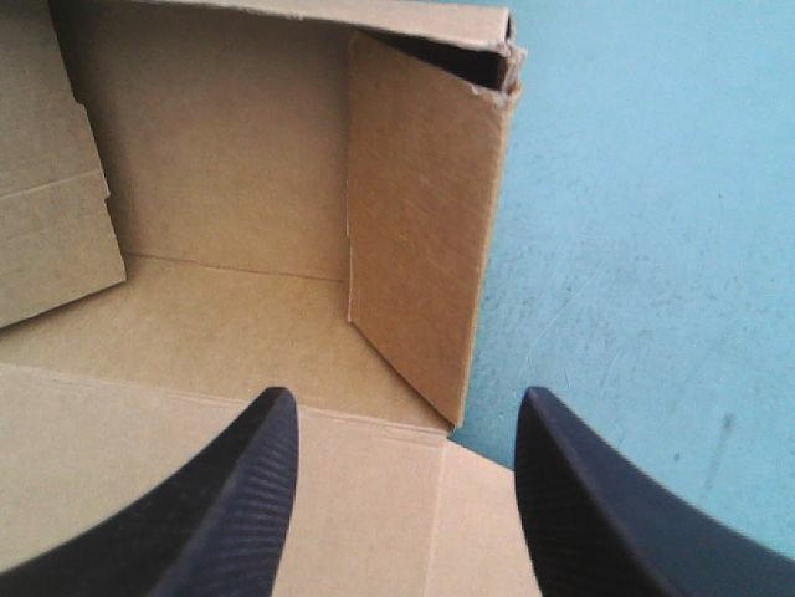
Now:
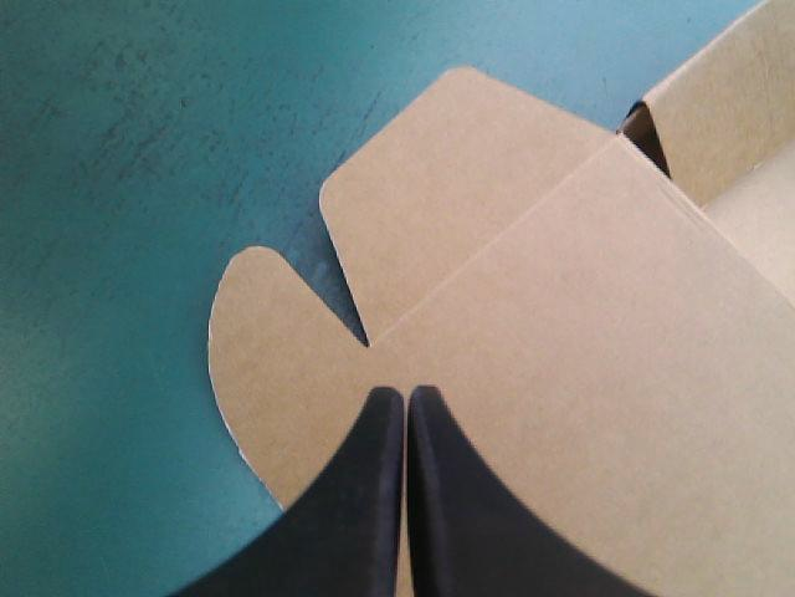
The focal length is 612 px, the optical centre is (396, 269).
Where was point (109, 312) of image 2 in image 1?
hidden
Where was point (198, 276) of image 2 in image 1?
hidden
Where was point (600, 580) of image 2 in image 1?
on the gripper
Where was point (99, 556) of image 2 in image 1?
out of view
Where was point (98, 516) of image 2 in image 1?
out of view
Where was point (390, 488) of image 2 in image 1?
on the gripper
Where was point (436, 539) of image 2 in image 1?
on the gripper
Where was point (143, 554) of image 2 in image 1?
out of view
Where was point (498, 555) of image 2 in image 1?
on the gripper
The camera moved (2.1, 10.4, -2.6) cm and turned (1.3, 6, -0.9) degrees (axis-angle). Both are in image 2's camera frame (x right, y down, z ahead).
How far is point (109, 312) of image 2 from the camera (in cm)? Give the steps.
In image 1: hidden, so can't triangulate
Depth ≈ 38.6 cm
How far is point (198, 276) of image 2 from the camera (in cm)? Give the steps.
In image 1: hidden, so can't triangulate
Depth ≈ 39.6 cm
